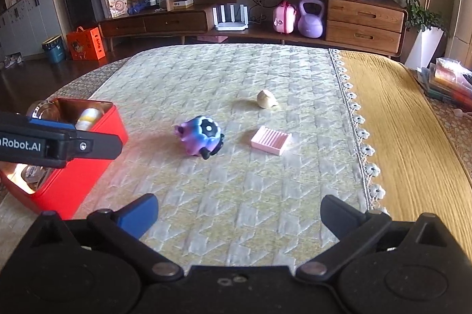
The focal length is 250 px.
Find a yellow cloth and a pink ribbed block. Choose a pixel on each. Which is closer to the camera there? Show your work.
Yellow cloth: pixel (423, 176), depth ~ 26.7 cm
Pink ribbed block: pixel (267, 139), depth ~ 33.0 cm
Comparison: 26.7 < 33.0
Closer to the camera: yellow cloth
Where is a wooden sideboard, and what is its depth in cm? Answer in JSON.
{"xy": [368, 24], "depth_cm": 131.4}
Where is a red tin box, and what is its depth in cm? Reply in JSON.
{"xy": [62, 193], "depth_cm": 23.9}
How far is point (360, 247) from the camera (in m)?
0.064
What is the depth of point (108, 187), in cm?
29.0
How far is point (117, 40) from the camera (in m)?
2.178
